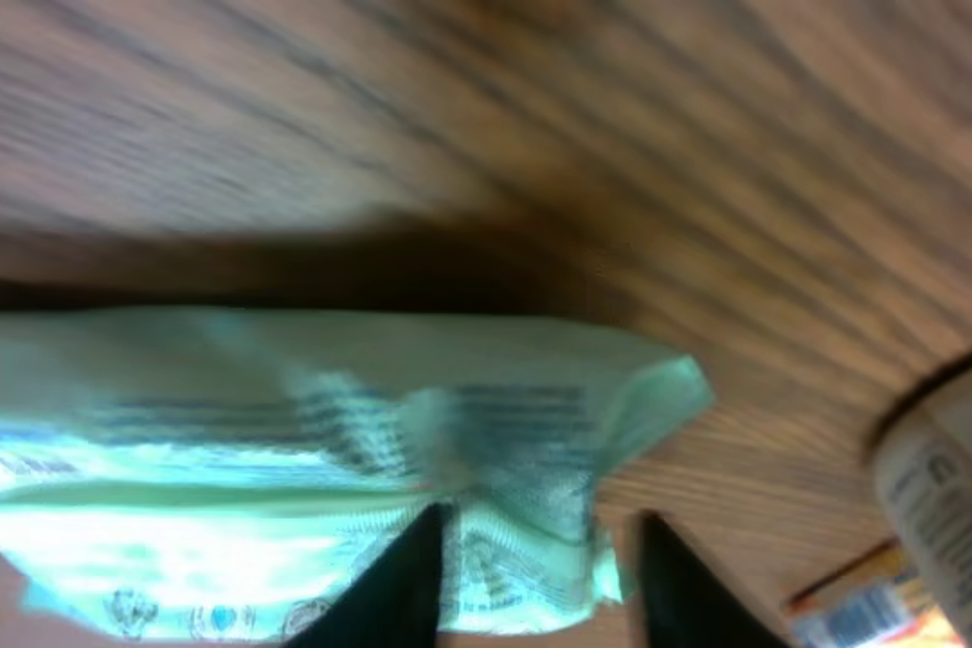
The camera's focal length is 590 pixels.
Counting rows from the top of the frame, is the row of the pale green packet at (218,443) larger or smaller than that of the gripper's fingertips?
smaller
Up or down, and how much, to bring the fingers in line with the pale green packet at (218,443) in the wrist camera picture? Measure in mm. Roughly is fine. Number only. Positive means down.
-17
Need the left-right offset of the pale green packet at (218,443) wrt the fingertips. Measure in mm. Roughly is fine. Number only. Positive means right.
-49
